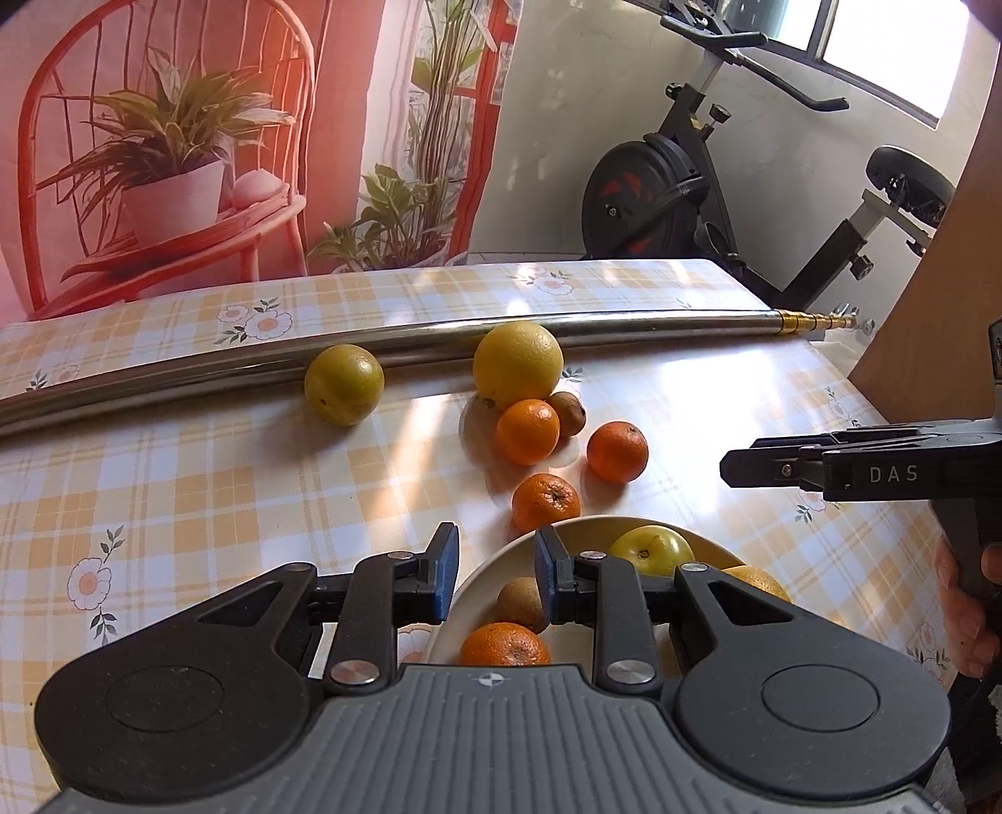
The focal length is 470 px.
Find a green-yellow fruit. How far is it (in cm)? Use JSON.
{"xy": [344, 384], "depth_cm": 24.4}
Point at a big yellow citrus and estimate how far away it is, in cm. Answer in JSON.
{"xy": [517, 365], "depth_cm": 27.4}
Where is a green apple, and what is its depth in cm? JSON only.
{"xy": [652, 551], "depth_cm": 19.5}
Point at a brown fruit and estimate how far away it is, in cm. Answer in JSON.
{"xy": [523, 603], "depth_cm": 18.5}
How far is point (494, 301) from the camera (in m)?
0.40
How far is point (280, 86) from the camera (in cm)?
43.4
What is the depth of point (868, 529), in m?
0.28
